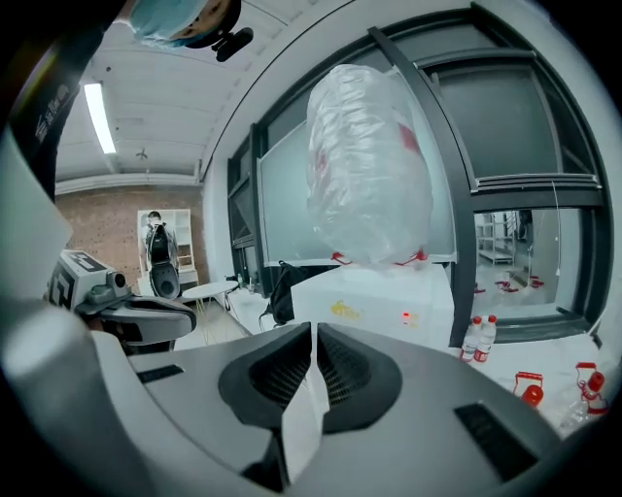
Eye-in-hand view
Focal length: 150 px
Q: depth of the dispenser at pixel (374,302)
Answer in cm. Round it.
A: 20 cm.
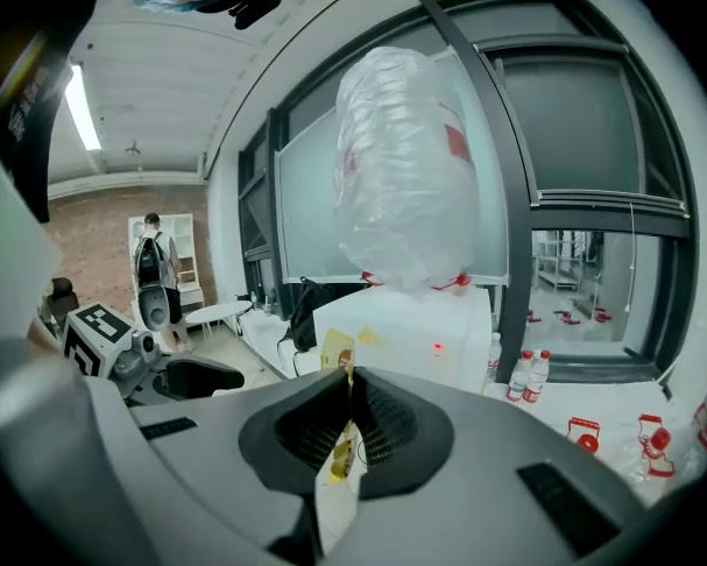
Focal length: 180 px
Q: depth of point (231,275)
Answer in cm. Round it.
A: 218 cm.
